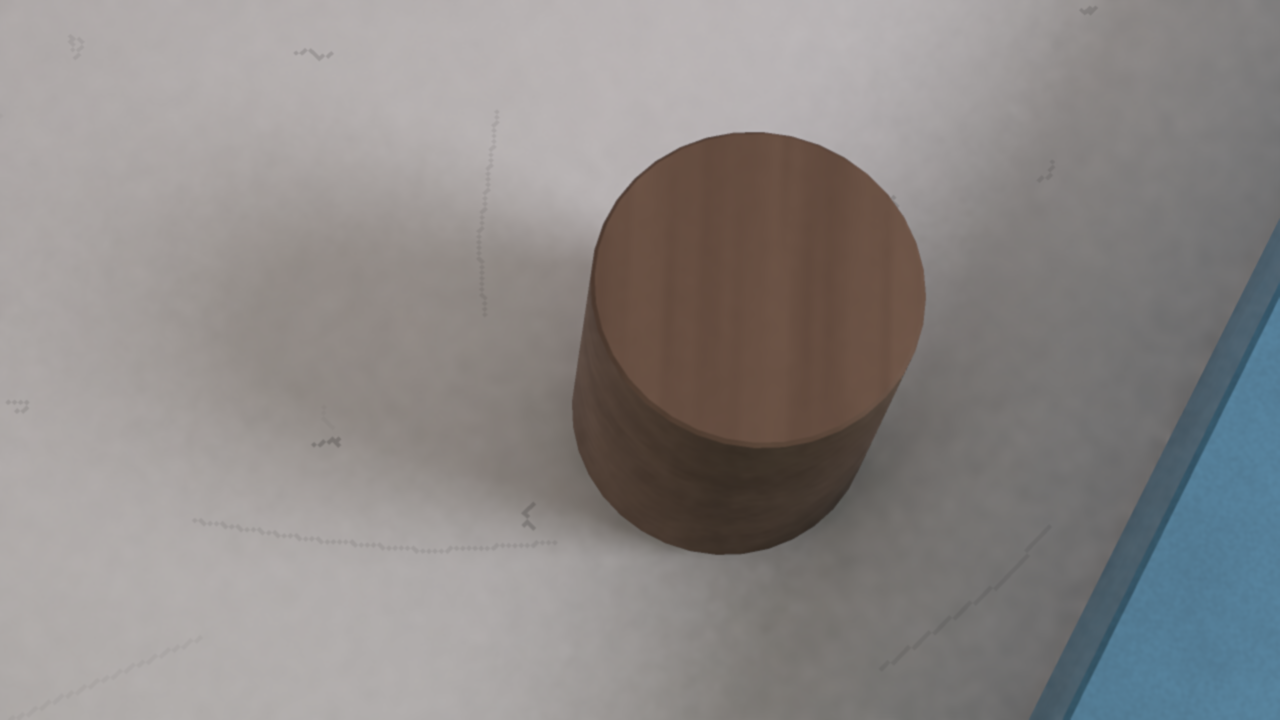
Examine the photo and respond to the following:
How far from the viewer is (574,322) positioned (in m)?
0.42

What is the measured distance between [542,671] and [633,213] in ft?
0.23

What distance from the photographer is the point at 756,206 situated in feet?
1.23

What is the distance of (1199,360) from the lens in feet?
1.40

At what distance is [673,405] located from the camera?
0.36 metres

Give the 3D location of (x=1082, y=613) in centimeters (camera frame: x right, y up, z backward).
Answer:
(6.2, -3.5, -41.1)

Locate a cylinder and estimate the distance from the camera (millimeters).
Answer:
(742, 340), 368 millimeters

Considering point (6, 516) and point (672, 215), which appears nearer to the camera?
point (672, 215)

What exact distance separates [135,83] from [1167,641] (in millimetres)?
171

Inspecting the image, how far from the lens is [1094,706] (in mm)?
359

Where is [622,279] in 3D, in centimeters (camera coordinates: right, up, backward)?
(-0.2, 1.0, -37.0)

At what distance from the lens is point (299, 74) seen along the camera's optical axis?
1.417 feet

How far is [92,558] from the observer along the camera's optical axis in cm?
40.6

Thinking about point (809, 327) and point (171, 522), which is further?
point (171, 522)

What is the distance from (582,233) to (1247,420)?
0.10 meters

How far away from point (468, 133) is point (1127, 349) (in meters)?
0.10

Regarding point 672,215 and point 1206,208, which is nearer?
point 672,215

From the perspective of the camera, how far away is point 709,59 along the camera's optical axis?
0.44m
